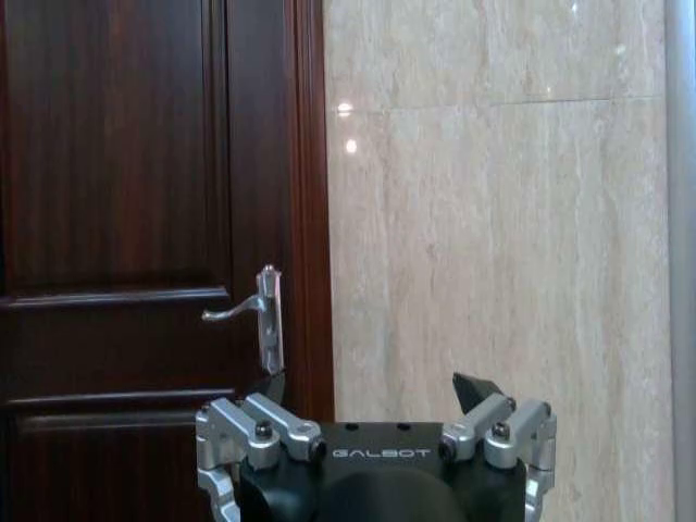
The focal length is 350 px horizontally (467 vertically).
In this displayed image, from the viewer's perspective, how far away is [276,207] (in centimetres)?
63.4

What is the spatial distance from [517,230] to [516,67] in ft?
0.60

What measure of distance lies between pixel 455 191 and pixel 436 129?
75 mm

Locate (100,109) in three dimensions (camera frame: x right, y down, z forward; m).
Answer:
(-0.466, -0.216, 0.652)

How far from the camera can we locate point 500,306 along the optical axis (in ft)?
1.73

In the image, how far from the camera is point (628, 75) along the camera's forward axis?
523mm

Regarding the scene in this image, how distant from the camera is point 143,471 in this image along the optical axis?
2.111 feet

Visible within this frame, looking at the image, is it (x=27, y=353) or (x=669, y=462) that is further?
(x=27, y=353)

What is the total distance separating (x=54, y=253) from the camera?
0.65 m

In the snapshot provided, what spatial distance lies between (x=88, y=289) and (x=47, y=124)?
243 millimetres

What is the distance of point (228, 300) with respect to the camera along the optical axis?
638mm

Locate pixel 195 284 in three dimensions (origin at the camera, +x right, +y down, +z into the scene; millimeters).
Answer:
(-285, 26, 641)

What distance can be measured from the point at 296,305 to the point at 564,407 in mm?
412

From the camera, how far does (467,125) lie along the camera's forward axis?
532 millimetres

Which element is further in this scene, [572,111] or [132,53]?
[132,53]

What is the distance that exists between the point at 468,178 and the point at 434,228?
0.247ft

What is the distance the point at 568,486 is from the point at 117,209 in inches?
32.49

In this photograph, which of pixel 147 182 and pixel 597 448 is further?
pixel 147 182

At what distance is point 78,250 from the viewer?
2.137ft

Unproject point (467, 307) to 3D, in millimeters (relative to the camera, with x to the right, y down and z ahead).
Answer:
(171, 47, 528)

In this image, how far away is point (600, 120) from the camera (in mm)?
524
